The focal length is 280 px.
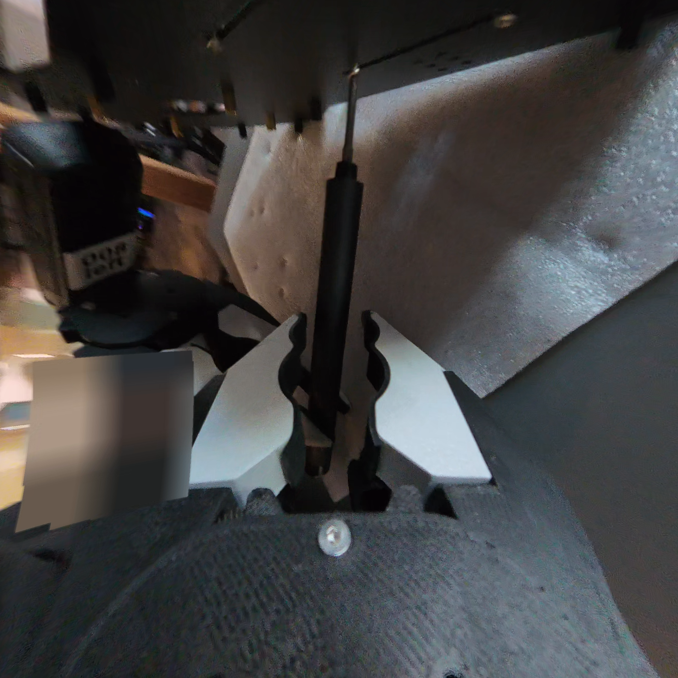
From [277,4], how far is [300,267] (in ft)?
0.476

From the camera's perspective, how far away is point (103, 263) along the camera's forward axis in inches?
6.31

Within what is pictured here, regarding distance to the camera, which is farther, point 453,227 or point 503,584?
point 453,227

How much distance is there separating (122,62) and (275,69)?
0.051m

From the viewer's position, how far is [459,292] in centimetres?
11.9

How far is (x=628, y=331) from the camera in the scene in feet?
0.276

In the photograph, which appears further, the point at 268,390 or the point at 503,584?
the point at 268,390

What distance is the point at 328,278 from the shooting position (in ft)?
0.437

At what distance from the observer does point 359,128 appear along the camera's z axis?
166 mm

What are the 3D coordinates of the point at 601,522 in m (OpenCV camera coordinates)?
(0.081, 0.057, 0.088)

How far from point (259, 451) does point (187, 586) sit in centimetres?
2.8

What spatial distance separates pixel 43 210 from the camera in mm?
117

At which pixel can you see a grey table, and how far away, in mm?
[587, 403], 91 mm

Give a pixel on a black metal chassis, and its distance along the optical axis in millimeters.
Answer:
(293, 55), 97 millimeters

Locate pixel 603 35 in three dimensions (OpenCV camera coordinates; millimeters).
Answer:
(80, -92, 86)

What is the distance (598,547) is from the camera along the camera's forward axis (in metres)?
0.088

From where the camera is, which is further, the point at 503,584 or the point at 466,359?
the point at 466,359

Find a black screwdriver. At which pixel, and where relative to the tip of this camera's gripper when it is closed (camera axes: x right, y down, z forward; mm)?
(337, 275), offset (1, -16, -21)

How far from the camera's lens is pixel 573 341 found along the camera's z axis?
94 millimetres
